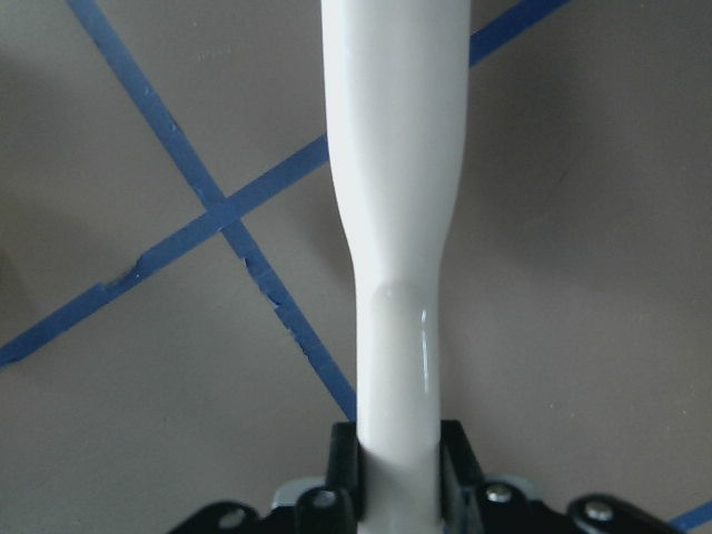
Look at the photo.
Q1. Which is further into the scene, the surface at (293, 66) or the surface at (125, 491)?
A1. the surface at (125, 491)

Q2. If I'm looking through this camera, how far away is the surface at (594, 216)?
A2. approx. 213mm

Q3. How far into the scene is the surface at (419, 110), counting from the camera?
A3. approx. 143mm

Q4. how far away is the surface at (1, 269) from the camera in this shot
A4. approx. 225mm

